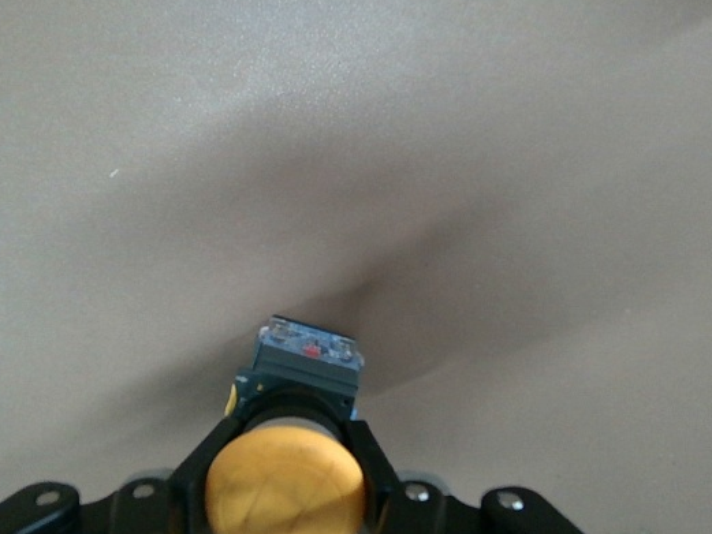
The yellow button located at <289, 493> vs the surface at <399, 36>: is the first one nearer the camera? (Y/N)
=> Y
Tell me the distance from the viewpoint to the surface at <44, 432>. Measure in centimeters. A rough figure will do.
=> approximately 20 centimeters
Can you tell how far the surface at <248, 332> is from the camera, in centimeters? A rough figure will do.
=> approximately 19 centimeters
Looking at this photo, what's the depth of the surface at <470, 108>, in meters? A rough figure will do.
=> approximately 0.18 meters
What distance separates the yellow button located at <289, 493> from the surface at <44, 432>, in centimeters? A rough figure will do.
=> approximately 13 centimeters
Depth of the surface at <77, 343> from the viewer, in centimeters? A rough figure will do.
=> approximately 19 centimeters
